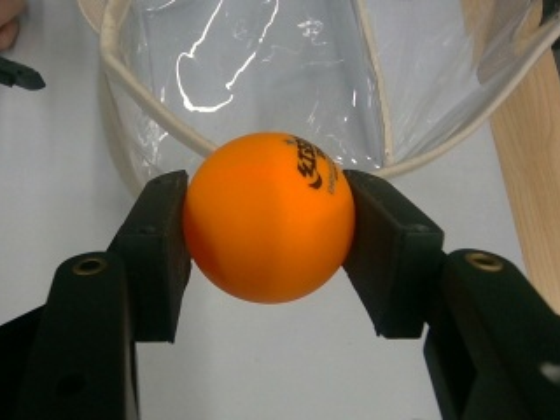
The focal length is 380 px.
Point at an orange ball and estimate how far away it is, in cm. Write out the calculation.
Pixel: (266, 203)
Edges: (184, 217), (354, 217)
Span in the image = 354 − 184 = 170 px
True span ≈ 4.1 cm
Distance from the camera = focal length × true span / span in the image = 380 × 4.1 / 170 = 9.2 cm
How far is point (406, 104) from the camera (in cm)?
36.3
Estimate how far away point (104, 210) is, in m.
0.34
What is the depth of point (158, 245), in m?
0.07
